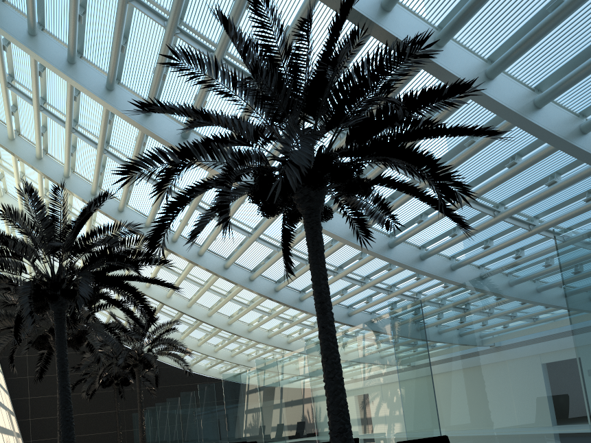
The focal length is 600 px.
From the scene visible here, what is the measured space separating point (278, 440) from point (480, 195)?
21.7 feet

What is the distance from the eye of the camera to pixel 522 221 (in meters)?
13.4

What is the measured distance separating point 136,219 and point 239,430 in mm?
8098

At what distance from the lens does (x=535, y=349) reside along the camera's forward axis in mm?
6080

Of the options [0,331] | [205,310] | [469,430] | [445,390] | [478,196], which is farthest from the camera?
[205,310]

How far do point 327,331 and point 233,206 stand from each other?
28.8 feet

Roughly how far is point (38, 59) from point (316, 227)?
882cm

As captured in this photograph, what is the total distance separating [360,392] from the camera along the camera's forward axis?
9.42 meters

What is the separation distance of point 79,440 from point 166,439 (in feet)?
37.7

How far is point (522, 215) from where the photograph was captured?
13.6m

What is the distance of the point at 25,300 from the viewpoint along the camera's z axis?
10.7 metres

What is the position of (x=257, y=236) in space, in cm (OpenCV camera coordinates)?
(-108, 45, 1724)

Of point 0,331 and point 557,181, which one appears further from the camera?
point 0,331

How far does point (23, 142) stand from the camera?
62.7 ft

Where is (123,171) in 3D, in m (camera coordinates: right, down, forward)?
(-2.13, -0.60, 7.60)

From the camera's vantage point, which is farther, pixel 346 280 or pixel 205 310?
pixel 205 310

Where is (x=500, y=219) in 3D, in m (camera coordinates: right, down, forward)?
(4.39, -0.03, 13.14)

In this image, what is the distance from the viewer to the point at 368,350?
362 inches

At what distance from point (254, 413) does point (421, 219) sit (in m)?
6.19

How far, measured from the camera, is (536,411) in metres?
6.00

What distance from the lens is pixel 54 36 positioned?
556 inches

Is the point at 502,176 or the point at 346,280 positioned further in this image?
the point at 346,280

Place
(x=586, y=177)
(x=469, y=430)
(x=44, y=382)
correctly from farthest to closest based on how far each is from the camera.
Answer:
(x=44, y=382) > (x=586, y=177) > (x=469, y=430)
